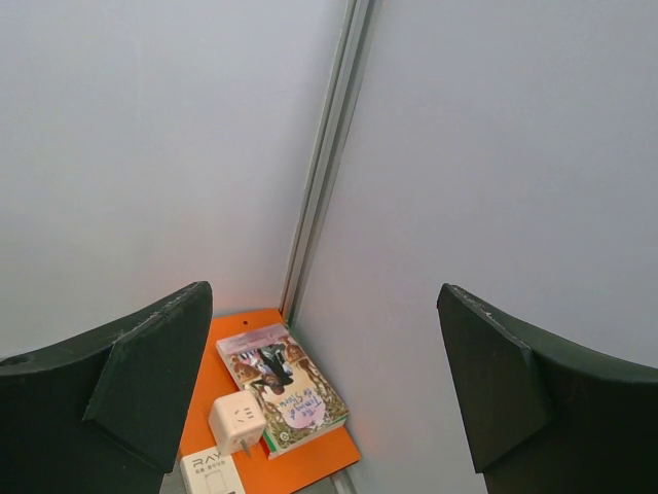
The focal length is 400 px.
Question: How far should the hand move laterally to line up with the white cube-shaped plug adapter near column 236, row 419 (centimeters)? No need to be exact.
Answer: left by 12 cm

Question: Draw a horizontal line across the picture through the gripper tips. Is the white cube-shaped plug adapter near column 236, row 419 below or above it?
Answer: below

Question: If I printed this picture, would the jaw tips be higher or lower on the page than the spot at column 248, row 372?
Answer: higher

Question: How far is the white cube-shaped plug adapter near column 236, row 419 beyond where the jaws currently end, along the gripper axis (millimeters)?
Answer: 80 mm

